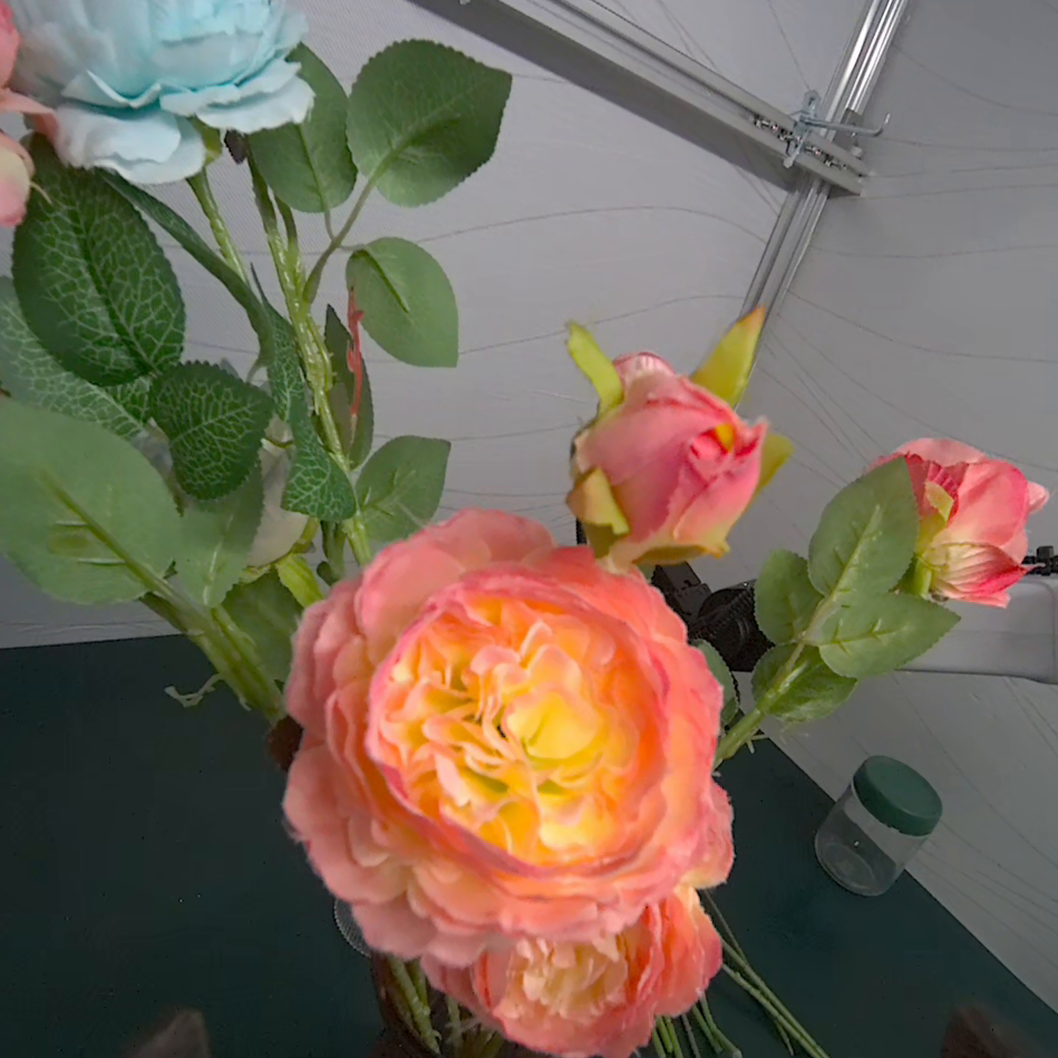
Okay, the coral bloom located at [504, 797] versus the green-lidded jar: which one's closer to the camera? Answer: coral bloom
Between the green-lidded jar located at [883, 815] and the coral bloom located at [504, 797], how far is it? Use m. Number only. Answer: 0.664
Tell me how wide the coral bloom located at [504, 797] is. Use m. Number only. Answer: 0.080
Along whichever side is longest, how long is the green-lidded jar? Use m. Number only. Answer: 0.129
